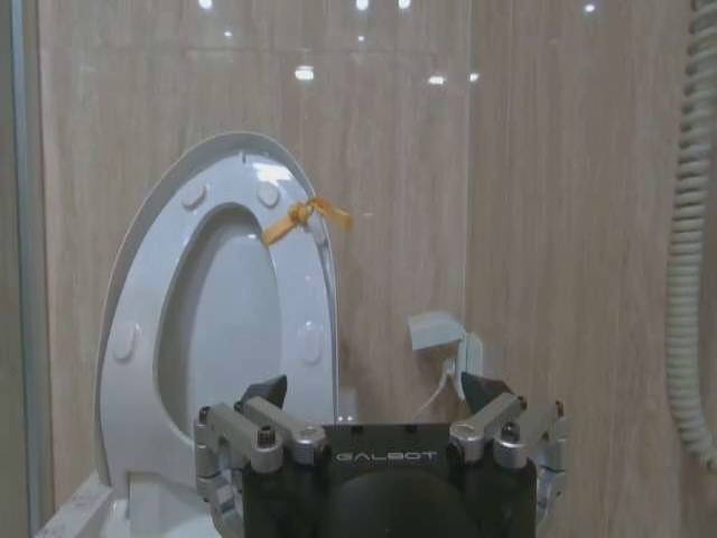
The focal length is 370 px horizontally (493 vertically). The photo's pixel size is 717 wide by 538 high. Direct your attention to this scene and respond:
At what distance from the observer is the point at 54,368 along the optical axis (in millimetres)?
891

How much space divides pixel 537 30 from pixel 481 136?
0.255m

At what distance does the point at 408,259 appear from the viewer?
0.919m

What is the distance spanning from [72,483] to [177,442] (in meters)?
0.571

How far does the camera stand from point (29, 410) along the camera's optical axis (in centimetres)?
89.1

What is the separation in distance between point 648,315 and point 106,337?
2.384 feet

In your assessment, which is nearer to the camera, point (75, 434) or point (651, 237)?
point (651, 237)

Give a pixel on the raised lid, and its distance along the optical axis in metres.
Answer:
(219,315), 0.640 metres

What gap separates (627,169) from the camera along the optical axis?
1.187 ft

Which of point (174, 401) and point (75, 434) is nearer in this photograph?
point (174, 401)

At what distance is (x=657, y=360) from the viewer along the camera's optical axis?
0.319m

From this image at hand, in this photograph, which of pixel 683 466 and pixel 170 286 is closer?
pixel 683 466

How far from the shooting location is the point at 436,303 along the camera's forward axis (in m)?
0.920

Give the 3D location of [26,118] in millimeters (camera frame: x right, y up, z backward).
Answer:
(-817, 283, -870)

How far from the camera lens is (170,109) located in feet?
2.947

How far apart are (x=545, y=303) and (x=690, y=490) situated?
0.251 m

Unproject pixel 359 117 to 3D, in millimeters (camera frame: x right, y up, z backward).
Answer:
(-9, 294, -906)

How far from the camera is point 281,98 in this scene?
902 mm
